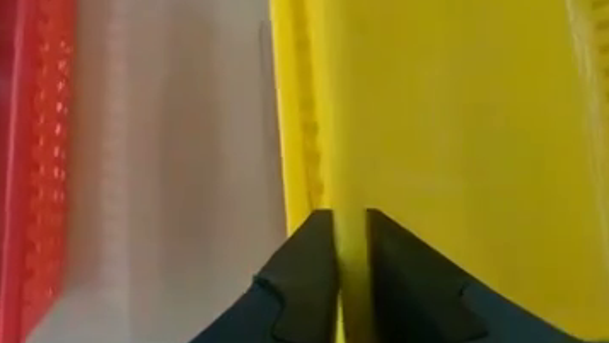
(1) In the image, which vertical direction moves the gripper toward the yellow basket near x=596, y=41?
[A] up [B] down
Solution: [A] up
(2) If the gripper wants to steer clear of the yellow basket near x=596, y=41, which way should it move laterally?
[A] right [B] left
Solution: [B] left
